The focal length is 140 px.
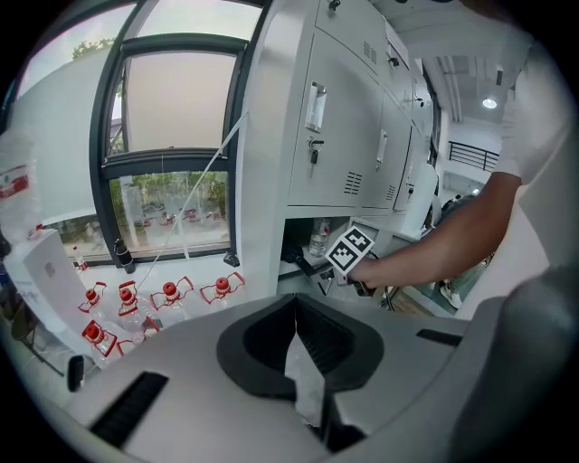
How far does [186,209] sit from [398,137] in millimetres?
1285

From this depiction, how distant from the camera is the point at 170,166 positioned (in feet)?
2.060

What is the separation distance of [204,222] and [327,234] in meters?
0.915

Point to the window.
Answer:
(171, 127)

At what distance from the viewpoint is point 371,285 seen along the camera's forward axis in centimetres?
28.3

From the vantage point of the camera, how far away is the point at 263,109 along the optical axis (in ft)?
1.029

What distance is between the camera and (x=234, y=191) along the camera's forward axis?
840mm

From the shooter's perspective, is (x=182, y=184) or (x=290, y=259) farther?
(x=182, y=184)

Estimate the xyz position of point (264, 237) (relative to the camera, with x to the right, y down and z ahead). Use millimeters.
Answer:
(-72, 21, 361)

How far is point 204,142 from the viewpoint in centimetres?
68.7

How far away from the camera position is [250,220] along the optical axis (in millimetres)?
487

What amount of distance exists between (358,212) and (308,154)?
28.4cm

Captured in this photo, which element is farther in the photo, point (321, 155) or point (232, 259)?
point (232, 259)

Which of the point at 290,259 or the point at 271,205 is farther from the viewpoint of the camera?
the point at 290,259

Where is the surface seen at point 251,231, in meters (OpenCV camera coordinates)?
(-0.142, 0.009, 0.479)

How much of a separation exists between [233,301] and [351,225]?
63.1 centimetres

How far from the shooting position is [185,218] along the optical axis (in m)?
0.861

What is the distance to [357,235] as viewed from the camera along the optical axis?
29.3cm
